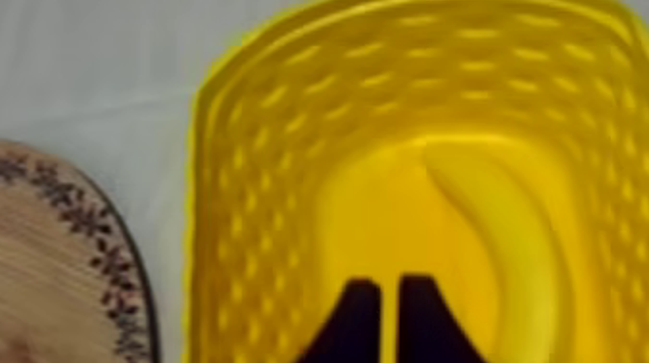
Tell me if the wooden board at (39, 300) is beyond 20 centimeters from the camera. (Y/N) Y
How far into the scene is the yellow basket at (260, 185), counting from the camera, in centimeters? 32.9 centimeters
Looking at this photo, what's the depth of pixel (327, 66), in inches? 12.9 inches
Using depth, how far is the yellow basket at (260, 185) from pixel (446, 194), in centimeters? 9.2 centimeters
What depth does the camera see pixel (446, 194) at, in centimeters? 35.9 centimeters
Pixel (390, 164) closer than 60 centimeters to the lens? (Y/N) Y
